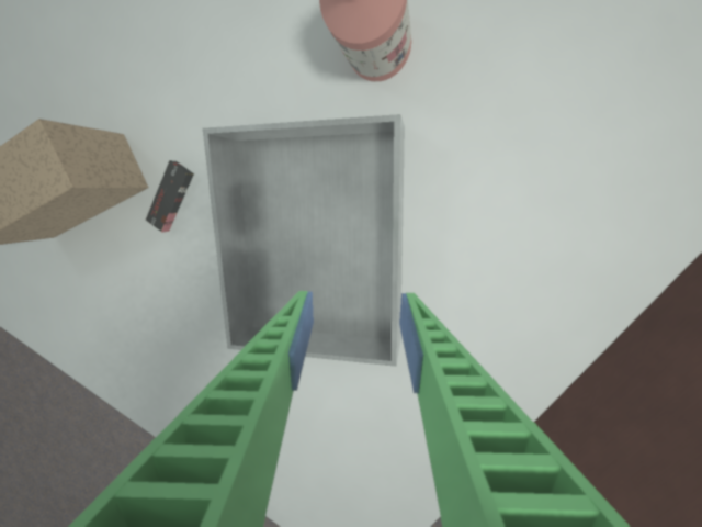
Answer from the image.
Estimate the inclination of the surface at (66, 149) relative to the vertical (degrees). 0°.
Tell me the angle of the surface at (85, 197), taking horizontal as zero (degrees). 90°.
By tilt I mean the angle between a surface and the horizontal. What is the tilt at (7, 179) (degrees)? 0°.
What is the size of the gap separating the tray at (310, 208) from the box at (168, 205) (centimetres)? 5.4 cm.
